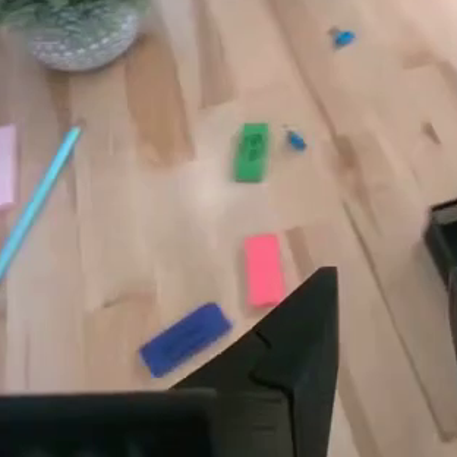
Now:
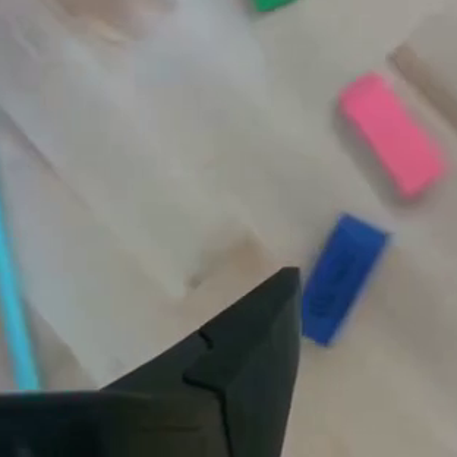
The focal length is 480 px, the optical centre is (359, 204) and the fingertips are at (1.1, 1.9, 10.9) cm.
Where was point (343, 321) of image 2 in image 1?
[176, 364]
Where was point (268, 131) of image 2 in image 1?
[200, 240]
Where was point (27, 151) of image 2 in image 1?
[70, 195]
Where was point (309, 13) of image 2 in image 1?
[260, 192]
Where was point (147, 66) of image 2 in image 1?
[161, 181]
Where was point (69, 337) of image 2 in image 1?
[13, 304]
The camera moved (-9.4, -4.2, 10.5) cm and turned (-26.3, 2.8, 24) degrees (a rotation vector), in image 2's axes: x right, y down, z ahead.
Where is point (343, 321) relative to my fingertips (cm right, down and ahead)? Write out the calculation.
Same point in image 1: (176, 364)
Lens distortion: small
Corrected for the turn = (176, 364) rotated by (26.3, -2.8, -24) degrees = (196, 206)
Disparity in x = 196 − 343 = -147 px
Pixels from centre = 196 − 359 = -163 px
Depth = (focal length × move right − pixels from centre × move ahead) / disparity = (480 × (-9.4) − (-163) × 10.5) / (-147) = (-4512 − (-1711.5)) / (-147) = -2800.5 / (-147) = 19.1 cm
Right of the camera = (x − centre x) × depth / focal length = (343 − 359) × 19.1 / 480 = -0.6 cm
Down from the camera = (y − centre y) × depth / focal length = (321 − 204) × 19.1 / 480 = 4.7 cm
From the fingertips = (right, down, depth) − fingertips = (-0.6, 4.7, 19.1) − (1.1, 1.9, 10.9) = (-1.7, 2.8, 8.2) cm
Between the fingers? no
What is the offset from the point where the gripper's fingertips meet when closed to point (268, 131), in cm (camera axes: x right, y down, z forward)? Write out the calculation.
Same point in image 1: (200, 240)
Lens distortion: small
Corrected for the turn = (200, 240) rotated by (26.3, -2.8, -24) degrees = (149, 90)
Disparity in x = 149 − 268 = -119 px
Pixels from centre = 149 − 359 = -210 px
Depth = (focal length × move right − pixels from centre × move ahead) / disparity = (480 × (-9.4) − (-210) × 10.5) / (-119) = (-4512 − (-2205)) / (-119) = -2307 / (-119) = 19.4 cm
Right of the camera = (x − centre x) × depth / focal length = (268 − 359) × 19.4 / 480 = -3.7 cm
Down from the camera = (y − centre y) × depth / focal length = (131 − 204) × 19.4 / 480 = -3.0 cm
From the fingertips = (right, down, depth) − fingertips = (-3.7, -3.0, 19.4) − (1.1, 1.9, 10.9) = (-4.8, -4.9, 8.5) cm
Between the fingers? no
